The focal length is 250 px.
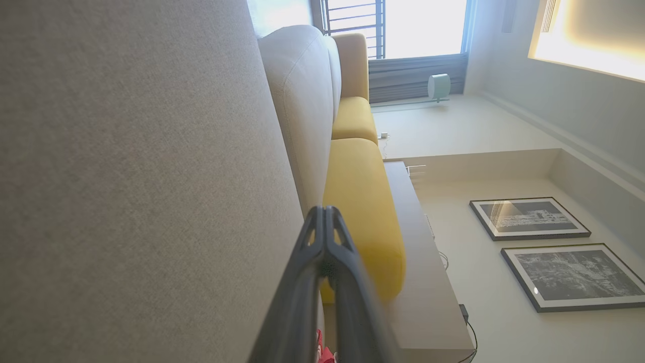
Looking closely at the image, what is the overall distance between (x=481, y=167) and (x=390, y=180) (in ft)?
2.927

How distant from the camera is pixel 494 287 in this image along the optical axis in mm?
1325

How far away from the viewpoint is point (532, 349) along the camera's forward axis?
3.421ft

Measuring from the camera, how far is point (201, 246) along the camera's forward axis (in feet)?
0.635

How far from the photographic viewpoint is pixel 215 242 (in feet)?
0.692

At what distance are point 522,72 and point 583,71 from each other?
0.836 m

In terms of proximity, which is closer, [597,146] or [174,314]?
[174,314]

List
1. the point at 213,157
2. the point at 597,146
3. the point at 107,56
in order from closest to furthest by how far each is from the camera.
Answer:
the point at 107,56 → the point at 213,157 → the point at 597,146

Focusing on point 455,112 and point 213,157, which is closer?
point 213,157

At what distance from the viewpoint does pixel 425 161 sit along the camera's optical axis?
6.878ft

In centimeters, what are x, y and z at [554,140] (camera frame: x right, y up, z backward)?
(202.7, 45.2, -207.4)

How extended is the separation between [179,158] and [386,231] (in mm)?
887

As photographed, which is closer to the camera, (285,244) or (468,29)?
(285,244)

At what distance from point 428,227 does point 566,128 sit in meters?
1.915

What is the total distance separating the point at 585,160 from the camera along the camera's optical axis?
1752mm

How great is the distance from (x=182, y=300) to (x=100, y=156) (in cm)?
11.0

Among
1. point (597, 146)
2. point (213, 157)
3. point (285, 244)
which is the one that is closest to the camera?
point (213, 157)

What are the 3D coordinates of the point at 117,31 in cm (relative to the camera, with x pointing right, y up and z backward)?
(-11.7, 9.2, -13.3)

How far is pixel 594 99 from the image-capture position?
5.989ft

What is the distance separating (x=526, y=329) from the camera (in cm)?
111.6

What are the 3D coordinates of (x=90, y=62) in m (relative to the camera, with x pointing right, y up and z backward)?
(-0.118, 0.066, -0.119)

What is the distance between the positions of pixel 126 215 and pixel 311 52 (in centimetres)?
102.2

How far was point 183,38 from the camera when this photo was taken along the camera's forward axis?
0.613ft
